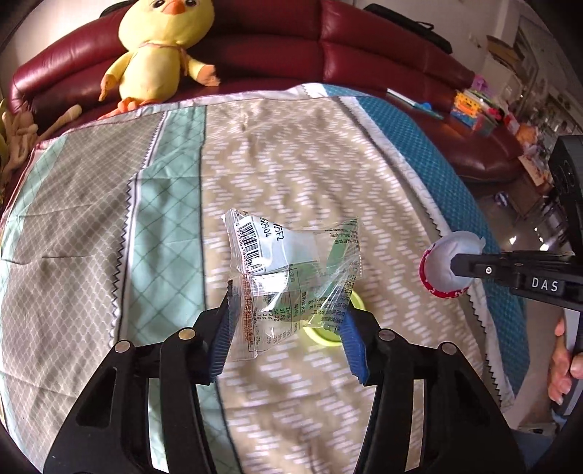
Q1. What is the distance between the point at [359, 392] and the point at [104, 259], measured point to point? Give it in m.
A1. Straight line: 0.277 m.

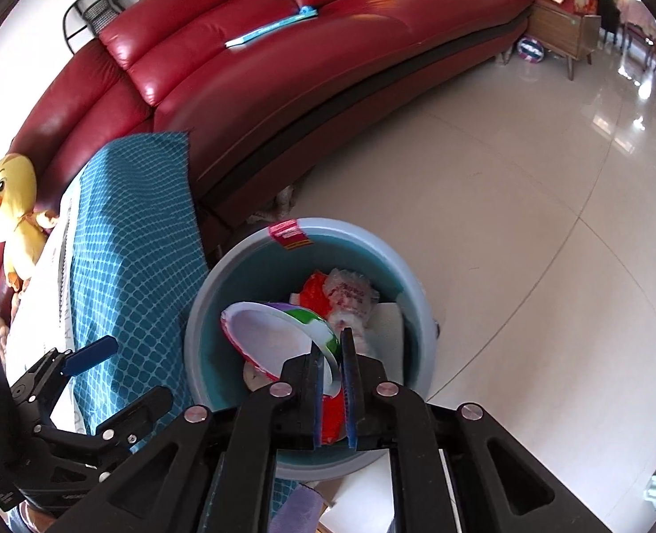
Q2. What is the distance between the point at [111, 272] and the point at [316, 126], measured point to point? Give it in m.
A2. Straight line: 0.561 m.

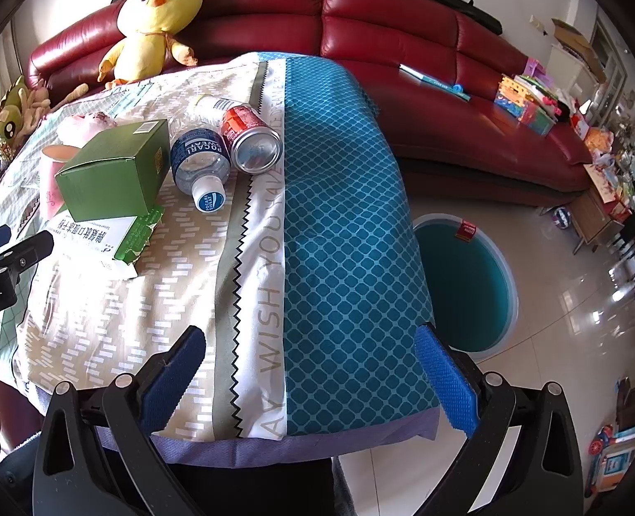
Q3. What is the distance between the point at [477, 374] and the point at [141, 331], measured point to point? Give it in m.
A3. Straight line: 0.232 m.

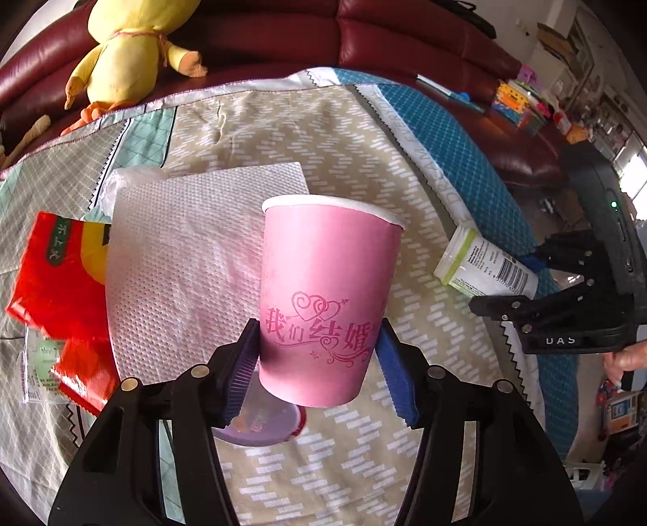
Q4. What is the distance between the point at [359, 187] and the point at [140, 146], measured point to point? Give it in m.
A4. Straight line: 0.279 m.

